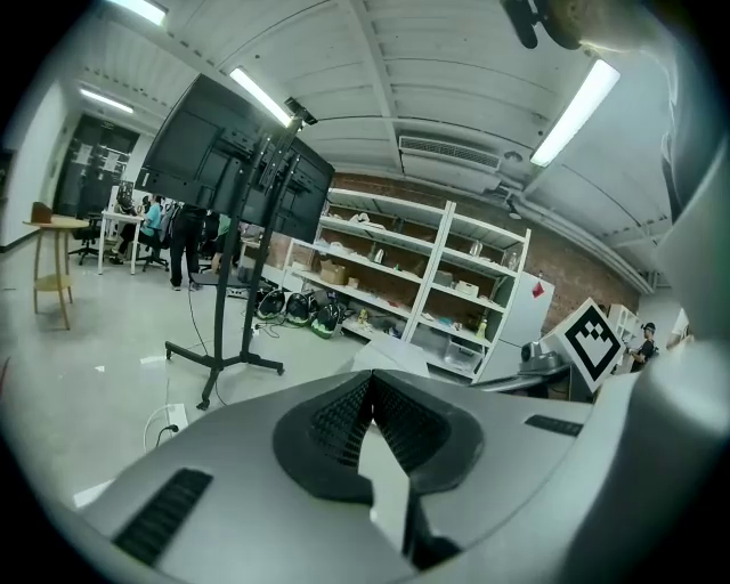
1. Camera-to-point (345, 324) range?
It's about 7.2 ft away.
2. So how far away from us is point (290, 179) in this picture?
About 2.9 ft from the camera.
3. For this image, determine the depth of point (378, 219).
Close to 8.8 ft.
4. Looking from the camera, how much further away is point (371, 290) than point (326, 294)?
1.6 ft farther.
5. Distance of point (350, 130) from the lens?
Roughly 6.8 ft from the viewpoint.
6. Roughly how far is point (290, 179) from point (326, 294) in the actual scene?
Best guess: 5.1 ft.
